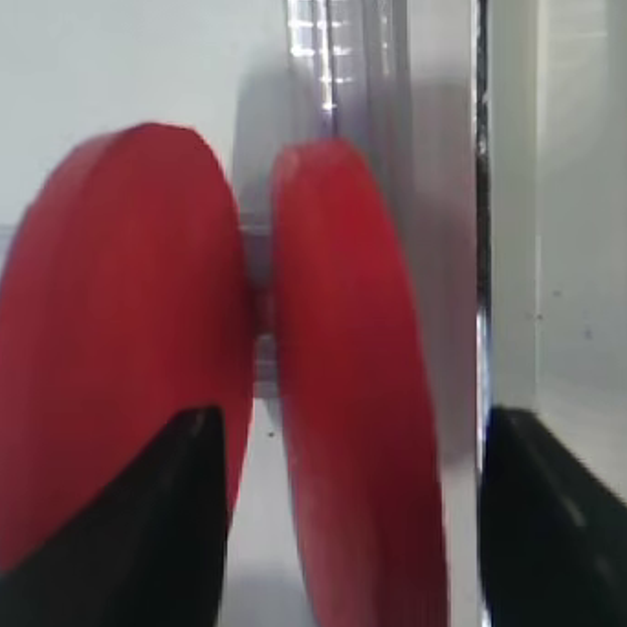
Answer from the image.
To line the gripper up with the tray @ [279, 549], it should move 15 mm left and 67 mm down.
Seen from the camera, the tray @ [279, 549] lies at a depth of 200 mm.
